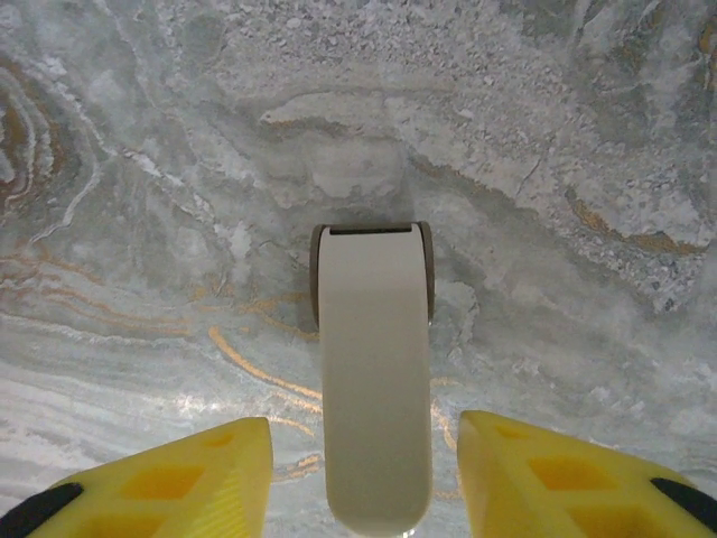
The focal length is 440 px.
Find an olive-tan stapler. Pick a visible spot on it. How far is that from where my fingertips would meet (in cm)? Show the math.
Where the fingertips would meet: pixel (364, 435), depth ≈ 9.3 cm
Olive-tan stapler: pixel (372, 271), depth ≈ 9.3 cm
Ahead = object depth − fingertip depth = 9.3 − 9.3 = 0.0 cm
Right of the fingertips ≈ 0.2 cm
Down from the fingertips ≈ -3.5 cm
Straight-line distance = √(ahead² + right² + down²) = √(0.0² + 0.2² + (-3.5)²) = 3.5 cm
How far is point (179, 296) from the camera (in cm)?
12.4
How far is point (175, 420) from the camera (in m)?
0.132
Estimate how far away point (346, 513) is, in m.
0.094
